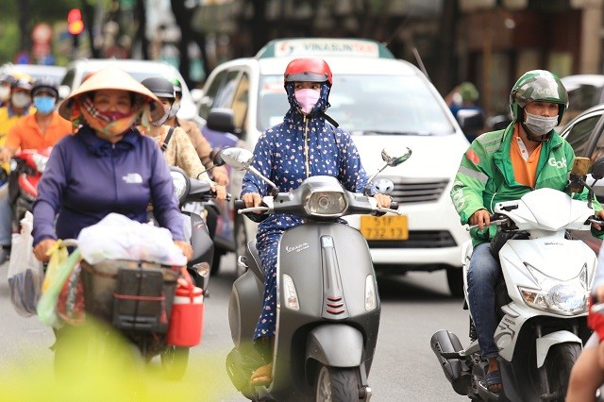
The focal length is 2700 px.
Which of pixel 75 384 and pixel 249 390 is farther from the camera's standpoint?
pixel 249 390

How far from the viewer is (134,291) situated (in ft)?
30.9

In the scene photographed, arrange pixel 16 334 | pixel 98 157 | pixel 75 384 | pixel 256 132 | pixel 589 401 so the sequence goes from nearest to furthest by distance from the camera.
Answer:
1. pixel 75 384
2. pixel 589 401
3. pixel 98 157
4. pixel 16 334
5. pixel 256 132

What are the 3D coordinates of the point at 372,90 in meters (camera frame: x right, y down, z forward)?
(0.63, -0.99, 24.02)

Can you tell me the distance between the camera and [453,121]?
23.7 m

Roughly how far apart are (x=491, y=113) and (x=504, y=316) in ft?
168

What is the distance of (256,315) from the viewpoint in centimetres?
1265

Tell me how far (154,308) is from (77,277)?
1.15 ft

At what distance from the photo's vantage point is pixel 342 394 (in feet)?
34.9

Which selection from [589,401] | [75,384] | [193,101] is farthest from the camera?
[193,101]

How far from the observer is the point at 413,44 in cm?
7689

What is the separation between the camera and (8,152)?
2168cm

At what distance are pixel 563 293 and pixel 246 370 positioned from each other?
5.93ft

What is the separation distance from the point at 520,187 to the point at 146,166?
2543 millimetres

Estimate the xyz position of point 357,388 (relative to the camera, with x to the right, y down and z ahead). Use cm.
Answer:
(22, 74, 1070)

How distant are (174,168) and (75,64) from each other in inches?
820

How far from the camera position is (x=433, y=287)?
82.0 feet

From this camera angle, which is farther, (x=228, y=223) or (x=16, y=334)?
(x=228, y=223)

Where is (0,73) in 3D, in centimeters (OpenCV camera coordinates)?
(-476, -202, 4261)

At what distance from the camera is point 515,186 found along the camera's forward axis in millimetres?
12616

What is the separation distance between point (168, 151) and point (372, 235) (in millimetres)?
4730

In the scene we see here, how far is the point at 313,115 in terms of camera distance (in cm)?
1272

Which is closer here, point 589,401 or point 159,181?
point 589,401
